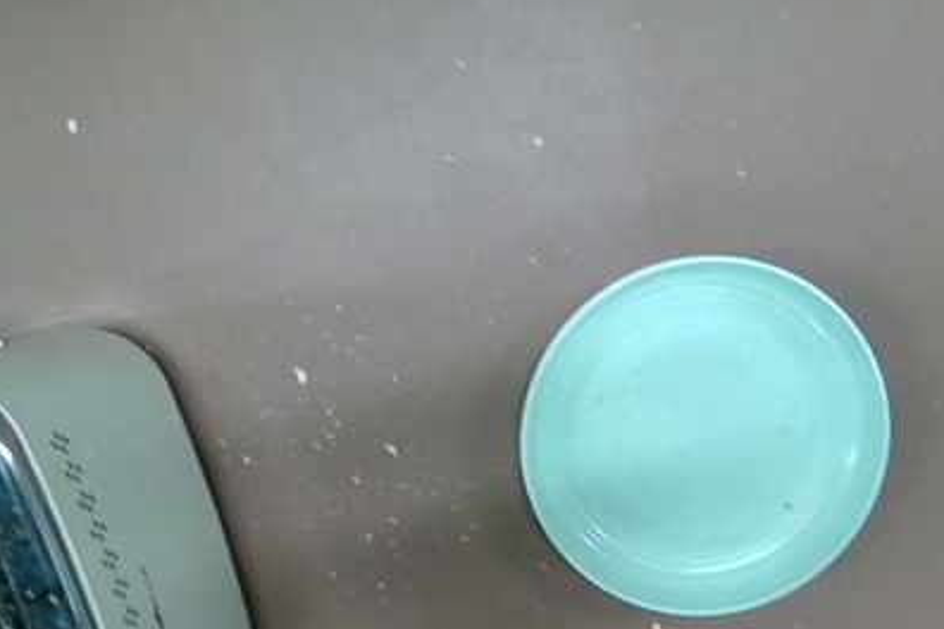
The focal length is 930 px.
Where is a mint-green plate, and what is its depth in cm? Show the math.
Pixel: (709, 418)
Edge pixels: (539, 519), (871, 352)
Span in the image = sqrt((871 - 539)**2 + (519 - 352)**2) = 372 px
True span ~ 20.1 cm
Distance from the camera = focal length * true span / span in the image = 930 * 20.1 / 372 = 50.2 cm
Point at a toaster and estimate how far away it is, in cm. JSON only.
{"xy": [3, 496], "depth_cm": 34.6}
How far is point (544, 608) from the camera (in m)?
0.545
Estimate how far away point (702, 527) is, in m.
0.528
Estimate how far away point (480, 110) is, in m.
0.489
